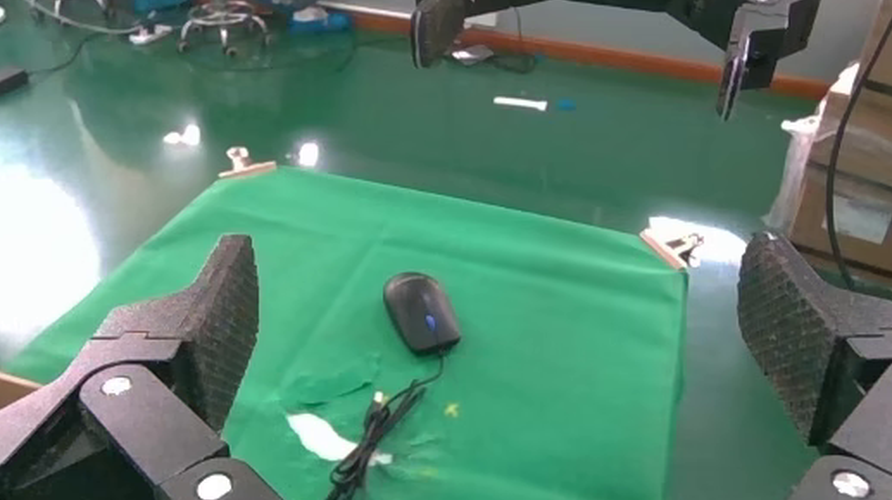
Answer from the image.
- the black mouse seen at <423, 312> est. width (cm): 5.8
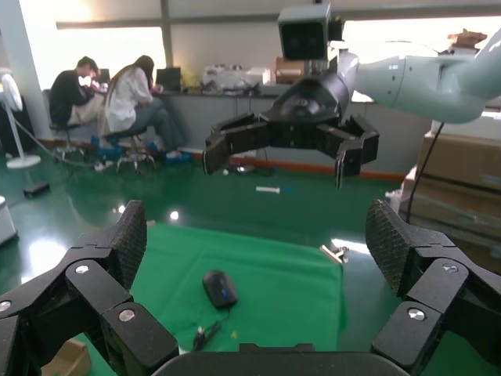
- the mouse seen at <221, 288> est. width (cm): 5.9
